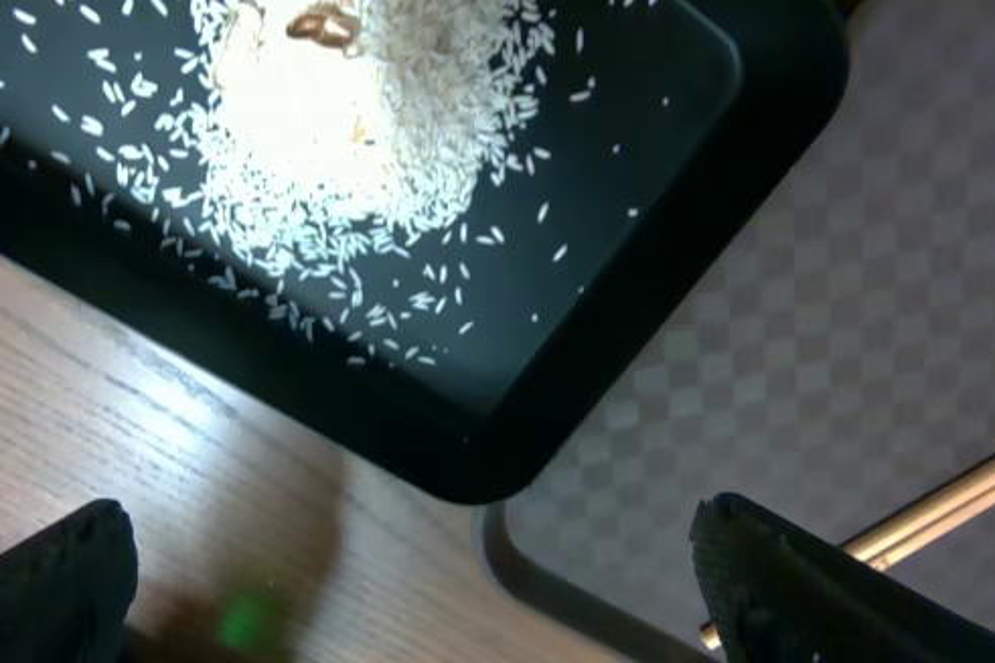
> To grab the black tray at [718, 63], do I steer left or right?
Right, that's it.
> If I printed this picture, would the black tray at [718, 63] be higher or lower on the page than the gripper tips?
In the picture, the black tray at [718, 63] appears higher than the gripper tips.
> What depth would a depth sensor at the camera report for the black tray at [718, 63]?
Roughly 0.22 m.
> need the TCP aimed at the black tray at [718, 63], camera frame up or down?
Up from the camera's view.
